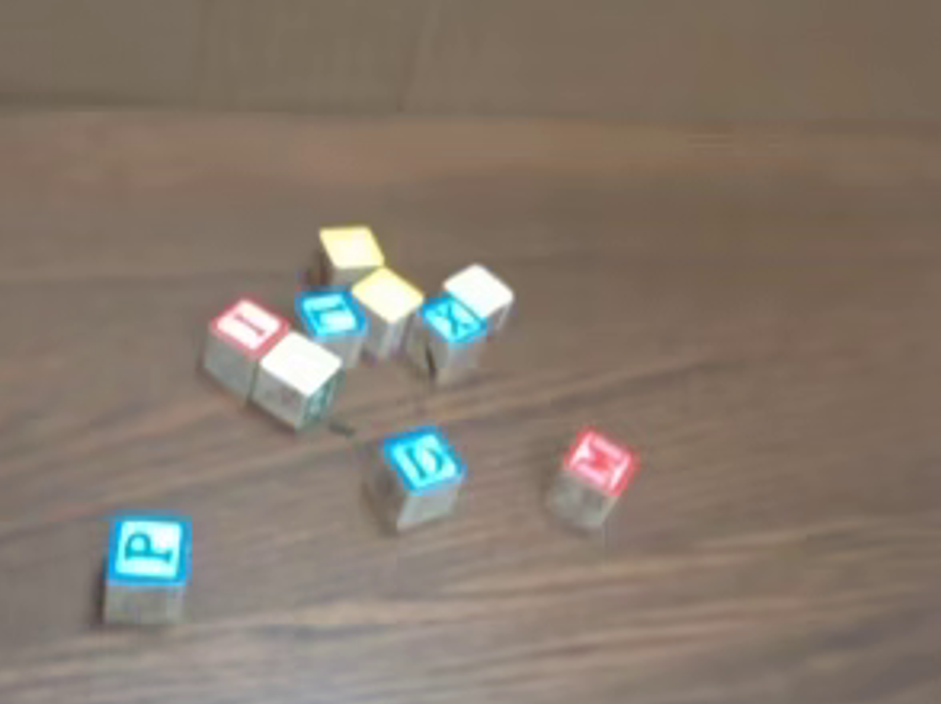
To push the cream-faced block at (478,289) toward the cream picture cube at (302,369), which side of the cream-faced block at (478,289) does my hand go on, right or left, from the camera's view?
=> right
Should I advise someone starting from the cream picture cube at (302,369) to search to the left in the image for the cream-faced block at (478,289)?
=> no
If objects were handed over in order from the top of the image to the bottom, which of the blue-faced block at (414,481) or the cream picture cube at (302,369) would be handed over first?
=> the cream picture cube
